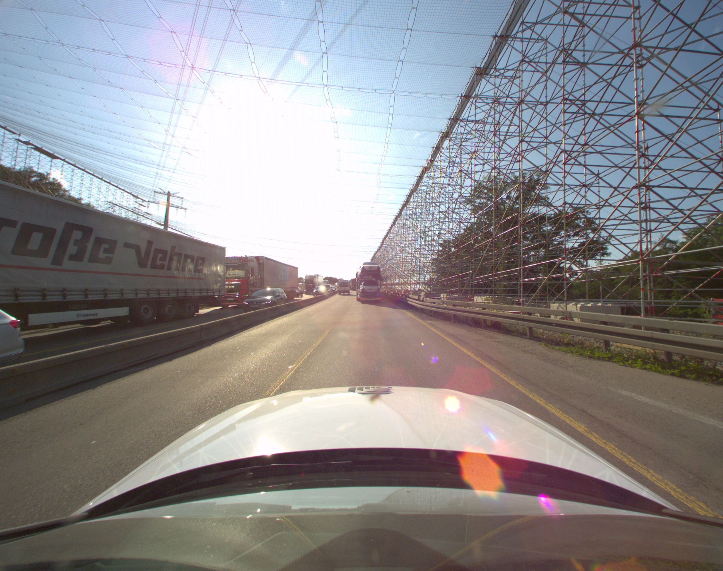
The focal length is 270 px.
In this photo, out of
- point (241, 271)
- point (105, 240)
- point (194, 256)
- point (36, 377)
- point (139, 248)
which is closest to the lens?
point (36, 377)

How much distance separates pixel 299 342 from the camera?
7.42 m

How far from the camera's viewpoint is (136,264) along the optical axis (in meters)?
10.2

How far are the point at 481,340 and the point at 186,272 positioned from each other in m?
13.1

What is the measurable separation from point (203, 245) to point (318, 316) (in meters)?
7.22

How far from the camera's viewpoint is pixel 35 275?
278 inches

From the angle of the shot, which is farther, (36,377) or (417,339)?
(417,339)

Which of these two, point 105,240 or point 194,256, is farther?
point 194,256

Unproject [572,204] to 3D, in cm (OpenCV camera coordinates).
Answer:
(760, -288, 997)

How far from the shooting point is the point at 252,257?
21.8 meters

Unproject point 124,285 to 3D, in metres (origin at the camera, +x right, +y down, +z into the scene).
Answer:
(-8.61, 0.06, 9.63)

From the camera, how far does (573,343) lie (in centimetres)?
679

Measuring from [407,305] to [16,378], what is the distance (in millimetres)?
19021

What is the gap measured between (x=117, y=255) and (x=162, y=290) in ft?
7.75

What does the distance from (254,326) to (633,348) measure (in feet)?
36.8

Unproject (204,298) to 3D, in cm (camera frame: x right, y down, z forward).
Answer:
(-900, 78, 1500)

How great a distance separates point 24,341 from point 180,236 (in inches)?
346

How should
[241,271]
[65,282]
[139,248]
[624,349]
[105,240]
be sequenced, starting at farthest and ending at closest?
[241,271] → [139,248] → [105,240] → [65,282] → [624,349]

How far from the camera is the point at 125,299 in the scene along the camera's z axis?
9742 mm

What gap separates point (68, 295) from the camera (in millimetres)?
7808

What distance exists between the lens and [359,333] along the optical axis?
886 centimetres

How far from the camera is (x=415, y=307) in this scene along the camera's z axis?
17529 mm

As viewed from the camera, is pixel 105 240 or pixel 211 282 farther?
pixel 211 282
